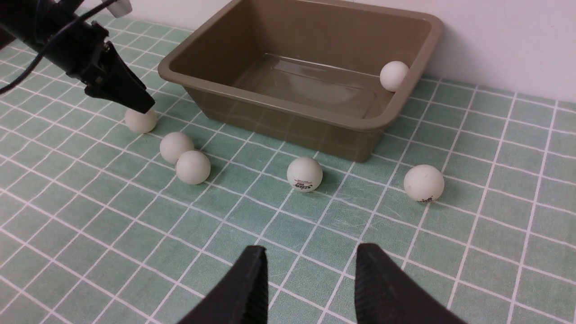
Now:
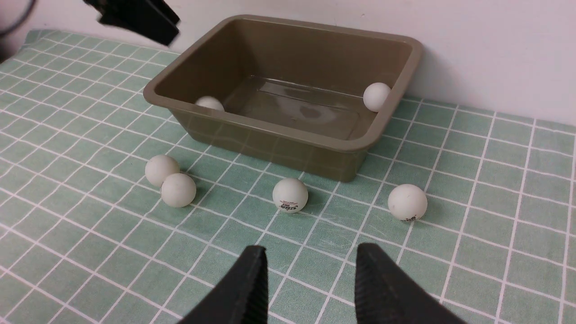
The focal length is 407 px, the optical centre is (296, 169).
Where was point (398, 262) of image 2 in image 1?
[412, 244]
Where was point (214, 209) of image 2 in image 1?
[229, 187]
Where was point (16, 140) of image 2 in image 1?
[32, 116]
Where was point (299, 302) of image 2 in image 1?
[312, 280]
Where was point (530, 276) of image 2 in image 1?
[548, 260]
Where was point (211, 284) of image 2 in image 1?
[225, 261]
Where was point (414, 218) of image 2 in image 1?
[430, 200]
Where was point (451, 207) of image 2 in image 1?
[468, 189]
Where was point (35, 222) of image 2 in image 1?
[52, 196]
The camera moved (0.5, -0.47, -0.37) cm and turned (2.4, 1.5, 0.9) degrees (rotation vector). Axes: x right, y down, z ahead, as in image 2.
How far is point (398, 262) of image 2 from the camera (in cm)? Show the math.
In image 1: (412, 244)
Lens distortion: small
Corrected for the turn = (412, 244) rotated by (-2.4, -1.5, -0.9) degrees = (403, 259)
Shift in x = 403 - 398 = 5 px, too small to triangulate
Depth ≈ 41.3 cm
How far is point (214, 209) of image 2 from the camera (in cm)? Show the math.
In image 1: (229, 187)
Lens distortion: small
Corrected for the turn = (229, 187) rotated by (-2.4, -1.5, -0.9) degrees = (218, 205)
Shift in x = 218 - 214 = 4 px, too small to triangulate
Depth ≈ 48.5 cm
